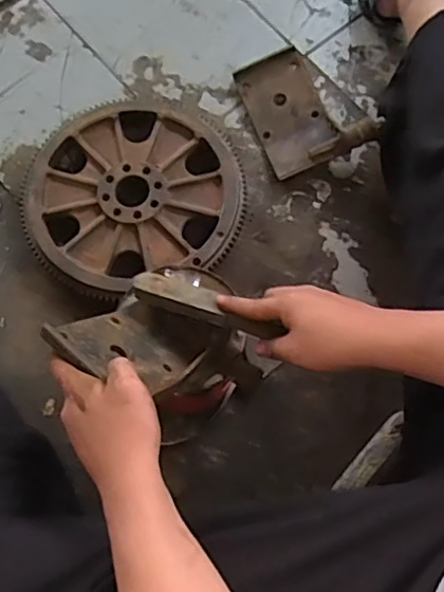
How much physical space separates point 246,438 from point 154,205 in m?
0.341

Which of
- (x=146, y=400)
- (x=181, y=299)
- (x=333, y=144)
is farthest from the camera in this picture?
(x=333, y=144)

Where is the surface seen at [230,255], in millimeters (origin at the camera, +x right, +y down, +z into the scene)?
(12, -56, 846)

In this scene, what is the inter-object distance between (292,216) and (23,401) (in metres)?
0.458

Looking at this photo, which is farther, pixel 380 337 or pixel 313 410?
pixel 313 410

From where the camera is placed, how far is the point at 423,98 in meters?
0.774

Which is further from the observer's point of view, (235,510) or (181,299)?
(181,299)

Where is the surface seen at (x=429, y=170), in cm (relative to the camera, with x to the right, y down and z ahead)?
(24.3, -14.7, 73.8)

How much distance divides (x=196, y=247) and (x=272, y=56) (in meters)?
0.323

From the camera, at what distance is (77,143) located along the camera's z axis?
872 millimetres

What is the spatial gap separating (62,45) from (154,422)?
2.350ft

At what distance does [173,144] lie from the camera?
0.879 m

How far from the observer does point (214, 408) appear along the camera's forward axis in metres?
0.799

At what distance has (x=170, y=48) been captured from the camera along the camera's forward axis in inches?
37.86

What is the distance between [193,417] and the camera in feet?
2.609

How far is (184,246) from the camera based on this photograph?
2.753ft

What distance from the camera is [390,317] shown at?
0.532 meters

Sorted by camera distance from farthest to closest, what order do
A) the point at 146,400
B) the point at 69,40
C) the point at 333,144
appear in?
the point at 69,40
the point at 333,144
the point at 146,400

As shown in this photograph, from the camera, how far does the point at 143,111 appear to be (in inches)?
34.82

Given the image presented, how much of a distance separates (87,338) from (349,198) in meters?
0.488

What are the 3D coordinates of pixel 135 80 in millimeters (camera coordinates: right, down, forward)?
(-134, -332, 947)

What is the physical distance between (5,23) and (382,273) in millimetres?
697
